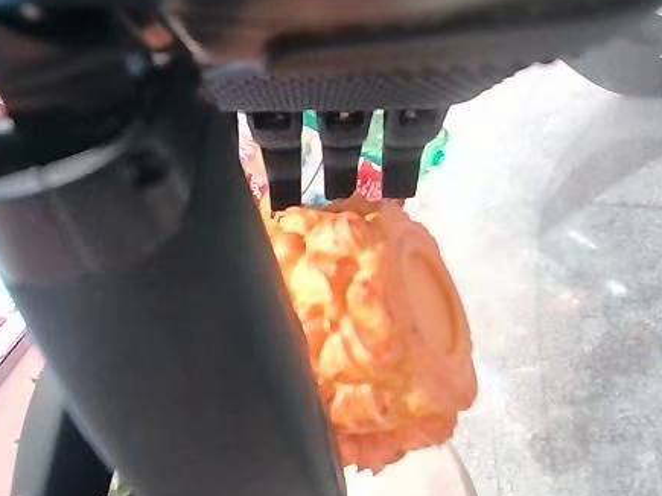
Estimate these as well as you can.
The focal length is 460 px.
Comparing the surface at (107, 273) with the surface at (343, 219), the object at greater depth is the surface at (343, 219).
The nearer to the camera, of the surface at (544, 207) and the surface at (303, 210), is the surface at (303, 210).
In camera coordinates, the surface at (372, 426) has a depth of 9 centimeters.
The distance from the camera to the surface at (143, 410) comes out to 6 centimeters.
